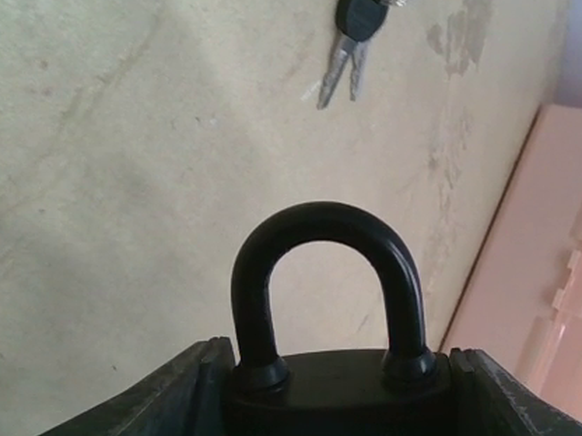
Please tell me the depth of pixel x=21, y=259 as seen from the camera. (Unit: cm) approximately 16 cm
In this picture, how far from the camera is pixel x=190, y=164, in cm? approximately 20 cm
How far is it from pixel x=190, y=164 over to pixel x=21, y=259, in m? approximately 0.06 m
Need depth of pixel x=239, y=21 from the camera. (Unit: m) approximately 0.20 m
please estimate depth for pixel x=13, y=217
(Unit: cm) approximately 16 cm
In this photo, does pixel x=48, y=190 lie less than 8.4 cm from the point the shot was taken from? no
